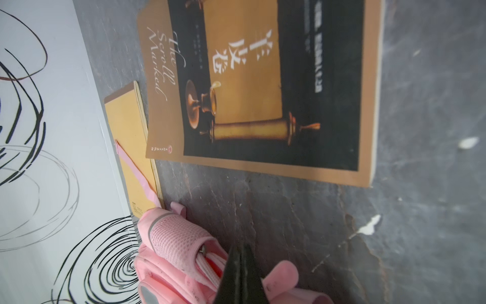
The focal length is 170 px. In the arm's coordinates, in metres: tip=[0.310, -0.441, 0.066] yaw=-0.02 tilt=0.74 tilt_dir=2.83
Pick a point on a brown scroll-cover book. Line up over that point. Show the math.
Brown scroll-cover book: pixel (262, 73)
Where the gripper would land: (284, 209)
Gap right in the picture: about -0.012 m
Gap up in the picture: about 0.092 m
Picture right, in the arm's axes = (cos(yaw), sin(yaw)) = (cos(-0.02), sin(-0.02)) = (1.000, -0.020)
Picture up, in the arm's axes = (-sin(yaw), cos(yaw)) = (0.020, 1.000)
Move = gap right * picture right + gap up * picture up = -0.012 * (1.000, -0.020) + 0.092 * (0.020, 1.000) = (-0.010, 0.092) m
New position = tip + move = (0.310, -0.441) + (-0.010, 0.092) = (0.300, -0.349) m
Length of the move = sqrt((-0.010)^2 + 0.092^2) = 0.093 m
Already lined up (within 0.02 m)? 0.093 >= 0.02, so no
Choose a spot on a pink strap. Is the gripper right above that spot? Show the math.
Pink strap: pixel (150, 194)
Where the gripper would land: (284, 209)
Gap right in the picture: about -0.246 m
Gap up in the picture: about -0.068 m (as if seen from straight overhead; perspective puts the point's pixel above the landing spot)
Picture right, in the arm's axes = (cos(yaw), sin(yaw)) = (cos(-0.02), sin(-0.02)) = (1.000, -0.020)
Picture up, in the arm's axes = (-sin(yaw), cos(yaw)) = (0.020, 1.000)
Move = gap right * picture right + gap up * picture up = -0.246 * (1.000, -0.020) + (-0.068) * (0.020, 1.000) = (-0.247, -0.063) m
New position = tip + move = (0.310, -0.441) + (-0.247, -0.063) = (0.063, -0.504) m
Length of the move = sqrt((-0.247)^2 + (-0.063)^2) = 0.255 m
Lined up (within 0.02 m)? 0.255 >= 0.02, so no
